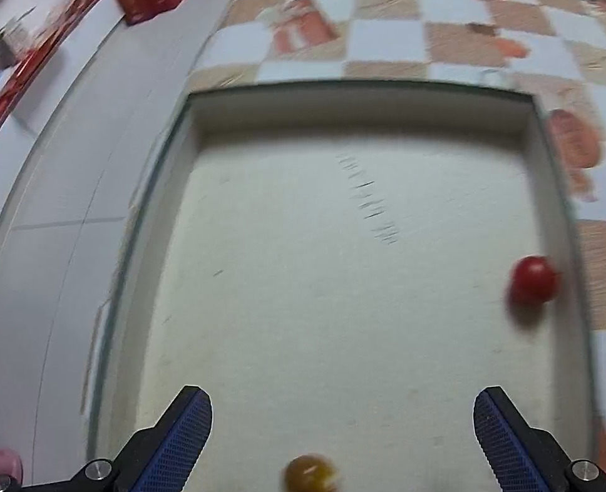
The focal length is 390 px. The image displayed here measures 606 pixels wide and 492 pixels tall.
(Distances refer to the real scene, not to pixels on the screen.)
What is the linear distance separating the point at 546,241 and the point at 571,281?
36mm

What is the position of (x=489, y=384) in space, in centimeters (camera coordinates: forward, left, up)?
(14.8, -8.2, -6.0)

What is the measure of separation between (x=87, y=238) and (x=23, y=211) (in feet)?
1.47

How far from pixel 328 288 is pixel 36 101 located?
1.60 meters

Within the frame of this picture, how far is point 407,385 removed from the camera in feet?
0.51

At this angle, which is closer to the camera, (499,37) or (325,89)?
(325,89)

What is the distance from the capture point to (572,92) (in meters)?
0.22

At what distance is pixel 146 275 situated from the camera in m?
0.19

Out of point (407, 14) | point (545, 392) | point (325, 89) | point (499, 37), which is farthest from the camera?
point (407, 14)

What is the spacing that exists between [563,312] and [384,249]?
9.3 cm

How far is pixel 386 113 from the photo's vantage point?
0.22m

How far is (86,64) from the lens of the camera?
4.695ft

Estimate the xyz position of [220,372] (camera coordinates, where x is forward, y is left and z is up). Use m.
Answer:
(0.173, 0.040, -0.058)

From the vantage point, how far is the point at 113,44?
62.51 inches

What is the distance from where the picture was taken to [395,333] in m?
0.17

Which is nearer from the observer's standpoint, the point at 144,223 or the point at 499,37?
the point at 144,223

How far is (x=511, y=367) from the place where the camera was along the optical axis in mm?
150

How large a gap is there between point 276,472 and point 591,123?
0.29 m

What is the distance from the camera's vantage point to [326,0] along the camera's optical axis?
32.2 centimetres

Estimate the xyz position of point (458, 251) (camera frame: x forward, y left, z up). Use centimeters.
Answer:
(17.9, -7.6, -0.2)

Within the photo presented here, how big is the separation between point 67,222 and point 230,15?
1.01 meters

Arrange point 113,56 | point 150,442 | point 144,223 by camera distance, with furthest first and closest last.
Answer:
point 113,56 → point 144,223 → point 150,442

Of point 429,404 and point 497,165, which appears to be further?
point 497,165
